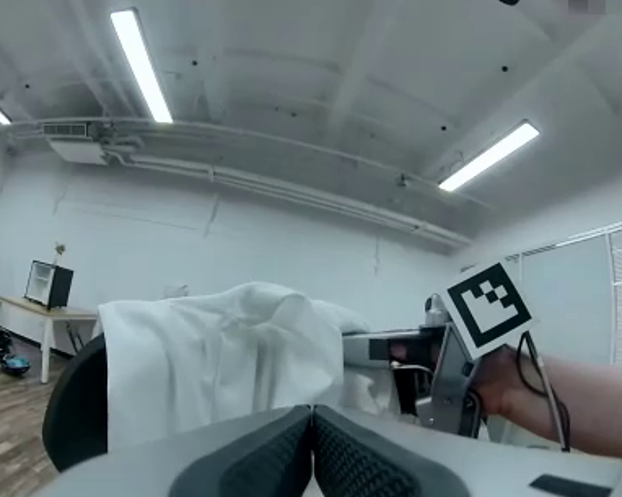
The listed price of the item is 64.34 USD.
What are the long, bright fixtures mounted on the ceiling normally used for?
Lighting the room

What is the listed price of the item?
64.34 USD

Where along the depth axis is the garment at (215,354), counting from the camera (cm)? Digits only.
14.1

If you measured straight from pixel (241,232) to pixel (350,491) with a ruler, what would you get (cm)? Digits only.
349.4

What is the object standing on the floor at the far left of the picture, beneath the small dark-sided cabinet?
A wooden table

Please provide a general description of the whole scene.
The photograph shows an indoor room with white walls, a pale ceiling with exposed pipes, and bright linear lights. In the foreground, white fabric is draped over a dark object, with textured black gripper fingers at the bottom edge. On the right, a person's arm reaches toward a handheld device bearing a square black-and-white marker.

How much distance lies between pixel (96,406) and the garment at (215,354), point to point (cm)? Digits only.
10.4

